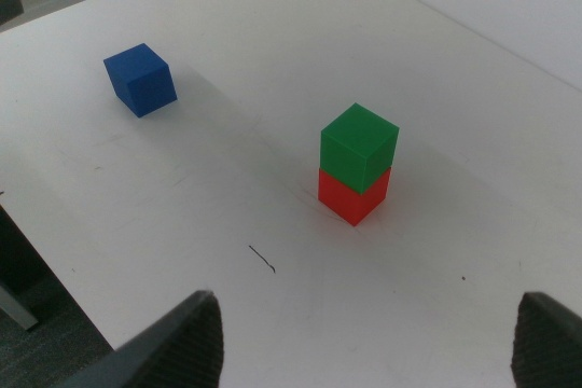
The camera sees the blue cube @ (141, 78) at a depth of 521 millimetres.
The width of the blue cube @ (141, 78) is 66 millimetres.
From the look of it, the green cube @ (358, 146) is 408 millimetres from the camera.
